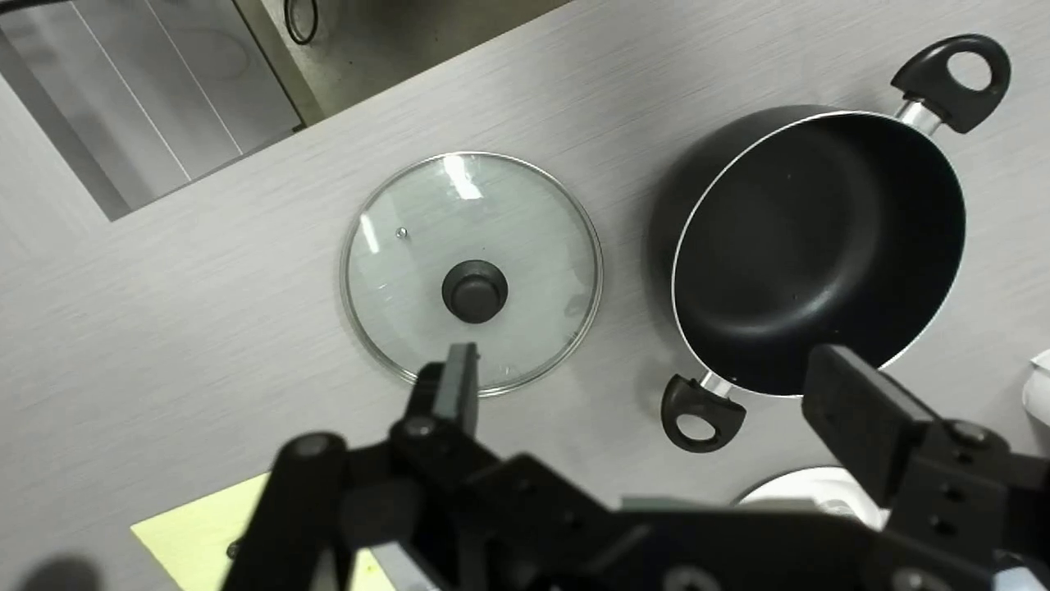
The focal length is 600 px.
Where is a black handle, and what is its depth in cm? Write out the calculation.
Position in the image: (931, 79)
Opposite edges: (928, 47), (992, 111)
Size in pixels = sqrt((992 - 928)**2 + (111 - 47)**2) = 91 px
Physical size ~ 7.1 cm
Depth = focal length * physical size / size in pixels = 600 * 7.1 / 91 = 46.8 cm
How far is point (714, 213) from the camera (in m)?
0.572
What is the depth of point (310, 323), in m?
0.588
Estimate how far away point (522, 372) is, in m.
0.627
